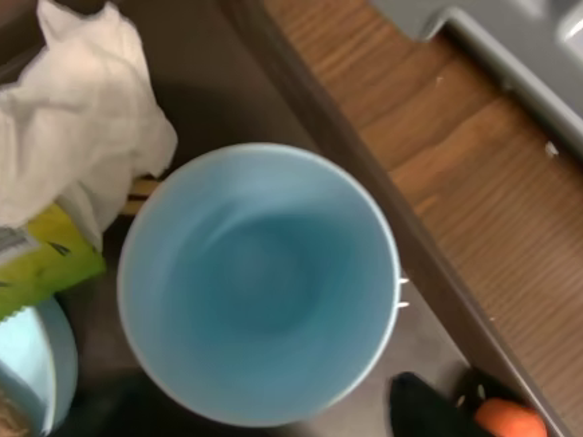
Input: In this image, is the light-blue cup narrower than 1 in?
Output: No
